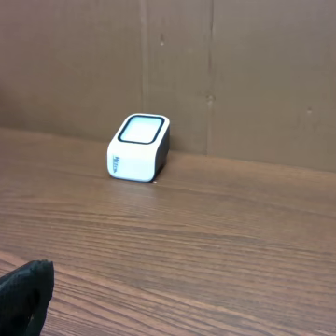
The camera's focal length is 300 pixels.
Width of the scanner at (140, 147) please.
109 millimetres
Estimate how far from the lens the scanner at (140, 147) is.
517 millimetres
